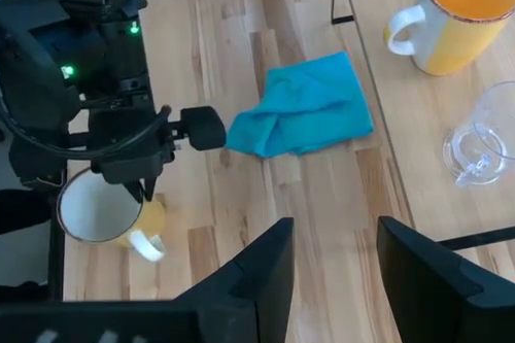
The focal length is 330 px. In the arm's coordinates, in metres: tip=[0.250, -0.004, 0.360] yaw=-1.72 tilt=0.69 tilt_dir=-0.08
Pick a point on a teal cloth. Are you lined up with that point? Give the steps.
Teal cloth: pixel (312, 114)
Where the gripper would land if it went straight down: (331, 274)
Gap right in the picture ≈ -0.026 m
Gap up in the picture ≈ 0.238 m
Picture right, in the arm's axes = (cos(yaw), sin(yaw)) = (cos(-1.72), sin(-1.72)) = (-0.149, -0.989)
Picture up, in the arm's axes = (-sin(yaw), cos(yaw)) = (0.989, -0.149)
Move = gap right × picture right + gap up × picture up = -0.026 × (-0.149, -0.989) + 0.238 × (0.989, -0.149) = (0.239, -0.010) m
Goal = tip + move = (0.250, -0.004) + (0.239, -0.010) = (0.489, -0.014) m
Length of the move = √(0.239² + (-0.010)²) = 0.239 m
Lined up (within 0.02 m)? 0.239 ≥ 0.02, so no
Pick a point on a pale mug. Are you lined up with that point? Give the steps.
Pale mug: pixel (114, 208)
Where the gripper would land if it went straight down: (331, 274)
Gap right in the picture ≈ -0.250 m
Gap up in the picture ≈ 0.068 m
Picture right, in the arm's axes = (cos(yaw), sin(yaw)) = (cos(-1.72), sin(-1.72)) = (-0.149, -0.989)
Picture up, in the arm's axes = (-sin(yaw), cos(yaw)) = (0.989, -0.149)
Move = gap right × picture right + gap up × picture up = -0.250 × (-0.149, -0.989) + 0.068 × (0.989, -0.149) = (0.105, 0.237) m
Goal = tip + move = (0.250, -0.004) + (0.105, 0.237) = (0.355, 0.233) m
Length of the move = √(0.105² + 0.237²) = 0.259 m
Lined up (within 0.02 m)? 0.259 ≥ 0.02, so no
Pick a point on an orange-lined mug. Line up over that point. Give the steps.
Orange-lined mug: pixel (462, 28)
Where the gripper would land if it went straight down: (331, 274)
Gap right in the picture ≈ 0.119 m
Gap up in the picture ≈ 0.201 m
Picture right, in the arm's axes = (cos(yaw), sin(yaw)) = (cos(-1.72), sin(-1.72)) = (-0.149, -0.989)
Picture up, in the arm's axes = (-sin(yaw), cos(yaw)) = (0.989, -0.149)
Move = gap right × picture right + gap up × picture up = 0.119 × (-0.149, -0.989) + 0.201 × (0.989, -0.149) = (0.181, -0.148) m
Goal = tip + move = (0.250, -0.004) + (0.181, -0.148) = (0.431, -0.152) m
Length of the move = √(0.181² + (-0.148)²) = 0.234 m
Lined up already (within 0.02 m)? 0.234 ≥ 0.02, so no
